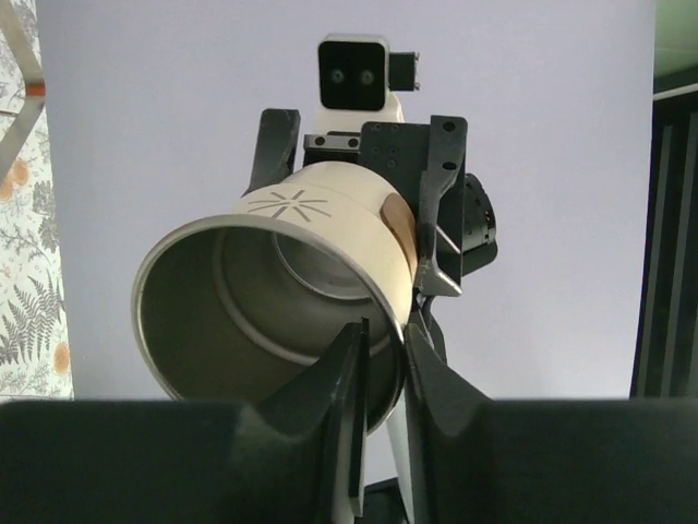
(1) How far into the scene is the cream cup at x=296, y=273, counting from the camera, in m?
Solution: Roughly 0.187m from the viewpoint.
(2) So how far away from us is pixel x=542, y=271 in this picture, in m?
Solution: I'd say 0.824m.
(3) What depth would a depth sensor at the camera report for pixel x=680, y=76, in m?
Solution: Approximately 2.080m.
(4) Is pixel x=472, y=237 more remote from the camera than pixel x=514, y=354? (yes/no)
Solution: no
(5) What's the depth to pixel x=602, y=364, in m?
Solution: Depth: 0.871m.
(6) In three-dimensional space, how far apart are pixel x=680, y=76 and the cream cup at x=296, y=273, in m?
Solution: Roughly 2.622m.
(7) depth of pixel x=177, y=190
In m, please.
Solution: 0.724m, roughly.
